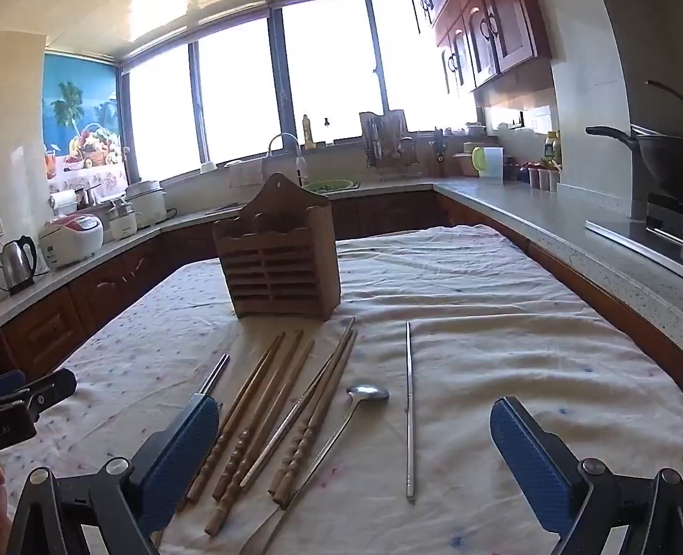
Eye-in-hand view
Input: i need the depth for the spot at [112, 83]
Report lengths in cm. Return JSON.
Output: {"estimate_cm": 183.0}
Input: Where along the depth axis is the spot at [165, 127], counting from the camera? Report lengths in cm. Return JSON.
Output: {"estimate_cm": 215.6}
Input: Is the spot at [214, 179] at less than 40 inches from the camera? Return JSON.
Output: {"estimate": false}
